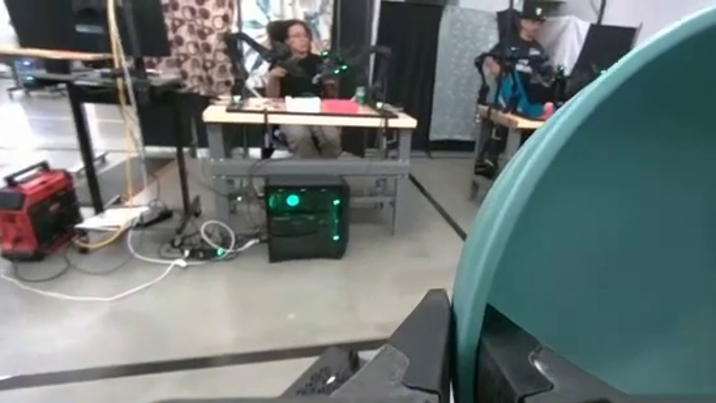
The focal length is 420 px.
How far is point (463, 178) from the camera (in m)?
3.966
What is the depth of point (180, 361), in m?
1.657
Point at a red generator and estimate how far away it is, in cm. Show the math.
Position in the image: (34, 208)
Opposite edges: (21, 169), (48, 253)
Span in the image = sqrt((48 - 21)**2 + (253 - 169)**2) = 88 px
Physical span ~ 46.9 cm
Depth = focal length * physical span / span in the image = 420 * 46.9 / 88 = 223.8 cm
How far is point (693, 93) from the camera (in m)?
0.111
